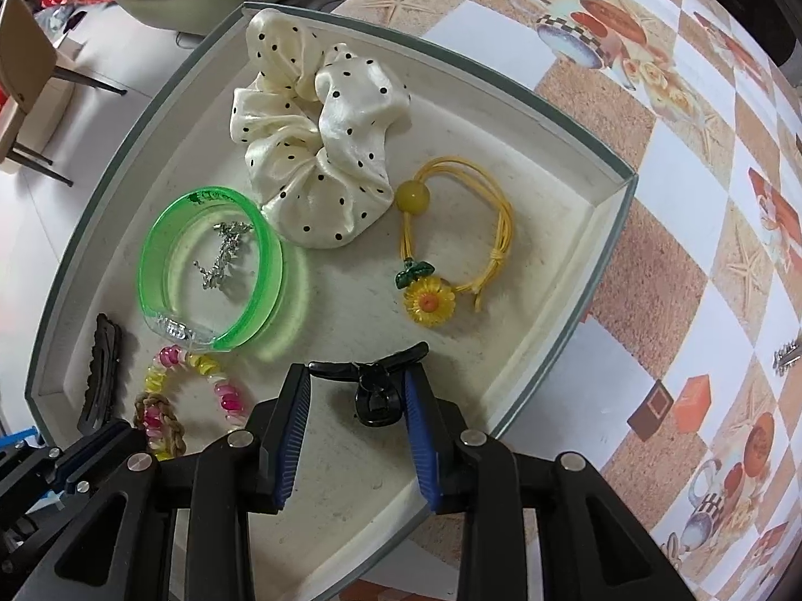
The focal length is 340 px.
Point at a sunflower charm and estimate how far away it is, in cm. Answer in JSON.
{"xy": [429, 302], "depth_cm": 12.3}
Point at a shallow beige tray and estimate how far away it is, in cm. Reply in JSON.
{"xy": [355, 502], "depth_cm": 12.6}
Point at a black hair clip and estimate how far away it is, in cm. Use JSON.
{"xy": [379, 402], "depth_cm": 11.6}
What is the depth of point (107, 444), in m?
0.124
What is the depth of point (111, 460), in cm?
11.7
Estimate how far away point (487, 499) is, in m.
0.055
